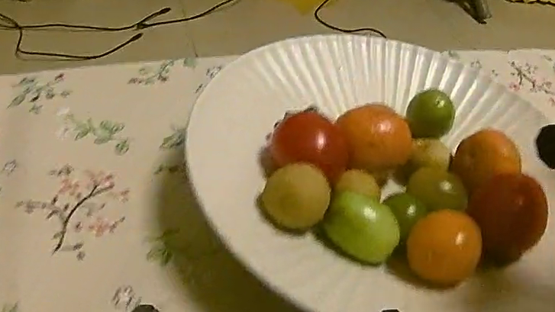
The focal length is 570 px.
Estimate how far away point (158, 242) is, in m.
0.257
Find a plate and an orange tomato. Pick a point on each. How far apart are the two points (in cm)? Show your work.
Plate: pixel (499, 309), depth ≈ 21.5 cm
Orange tomato: pixel (444, 244), depth ≈ 22.3 cm
Gap across the image ≈ 3.5 cm
Depth gap = 22.3 - 21.5 = 0.8 cm
Straight-line distance = √(gap across the image² + depth gap²) = √(3.5² + 0.8²) = 3.6 cm
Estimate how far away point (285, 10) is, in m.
1.140
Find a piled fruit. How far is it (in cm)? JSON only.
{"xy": [466, 206], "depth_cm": 25.2}
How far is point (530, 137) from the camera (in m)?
0.300
